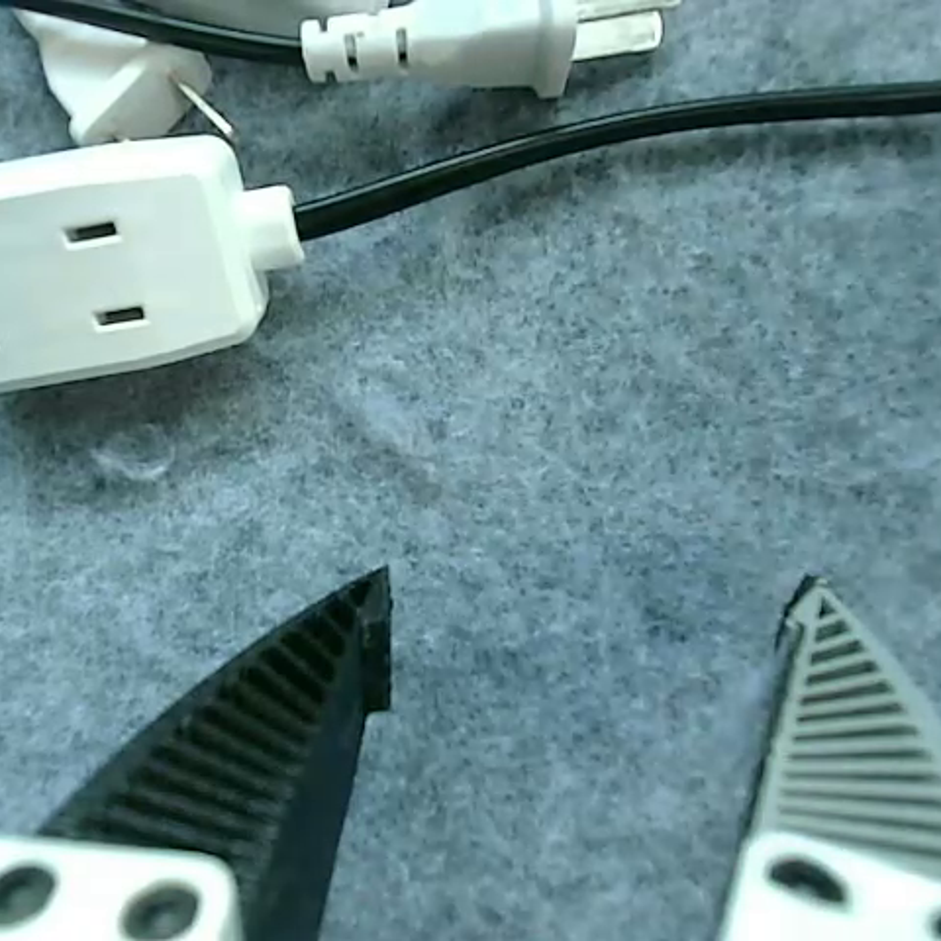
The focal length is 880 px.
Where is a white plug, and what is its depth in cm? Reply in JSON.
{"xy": [481, 44], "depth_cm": 16.8}
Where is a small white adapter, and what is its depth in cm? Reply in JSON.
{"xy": [106, 259], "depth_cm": 15.5}
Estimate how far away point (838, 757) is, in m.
0.09
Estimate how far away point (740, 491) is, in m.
0.18
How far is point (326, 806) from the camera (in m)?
0.11
